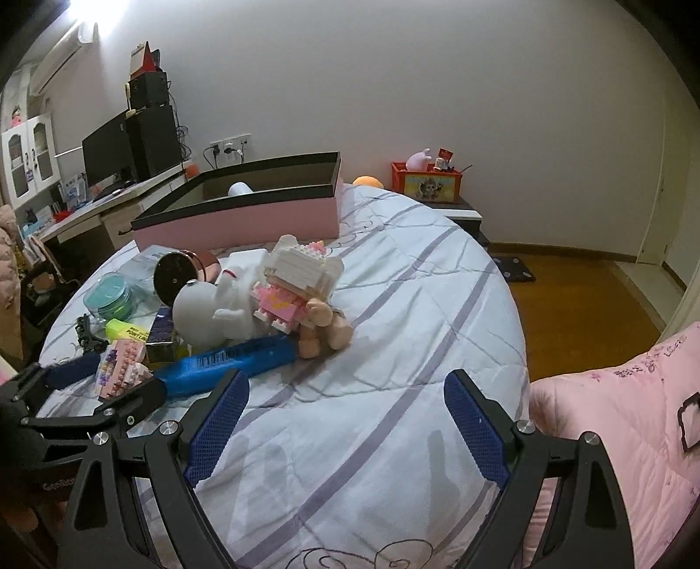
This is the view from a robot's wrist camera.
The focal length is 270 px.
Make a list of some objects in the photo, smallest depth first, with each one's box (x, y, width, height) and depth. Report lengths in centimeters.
1. blue tube: [154, 334, 143, 63], 13.8 cm
2. pink building block toy: [251, 235, 102, 123], 14.2 cm
3. white figurine: [172, 266, 95, 85], 15.3 cm
4. pink box: [132, 153, 210, 98], 25.6 cm
5. black speaker: [125, 105, 57, 77], 89.8 cm
6. orange ball: [353, 176, 31, 13], 109.1 cm
7. red toy box: [392, 162, 70, 41], 114.5 cm

